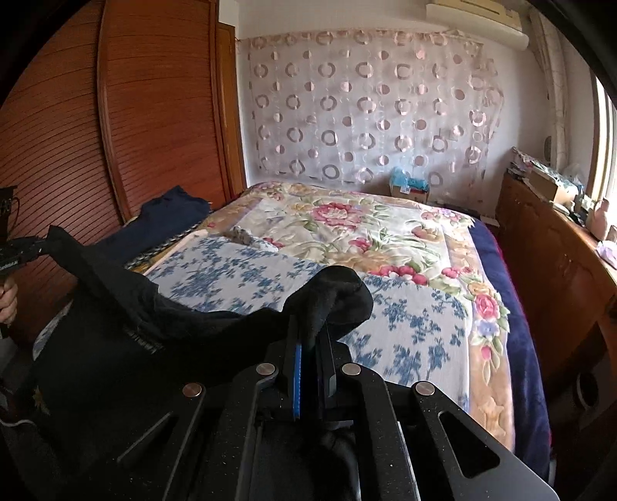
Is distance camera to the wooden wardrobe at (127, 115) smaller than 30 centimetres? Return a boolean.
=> False
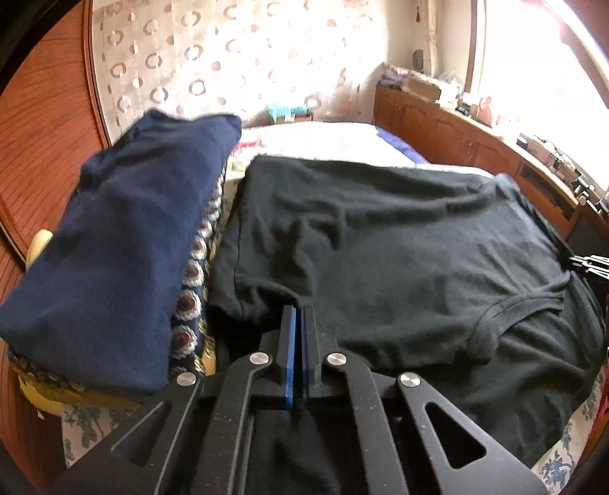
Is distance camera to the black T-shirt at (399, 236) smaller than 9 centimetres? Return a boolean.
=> False
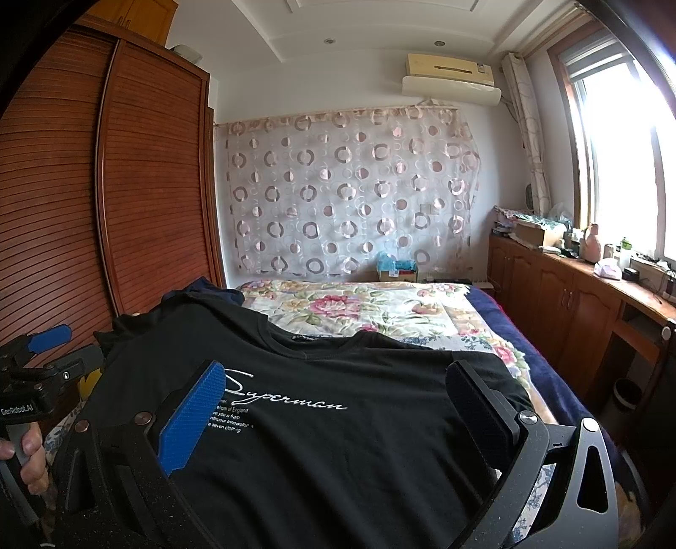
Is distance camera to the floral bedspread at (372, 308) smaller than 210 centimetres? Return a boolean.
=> True
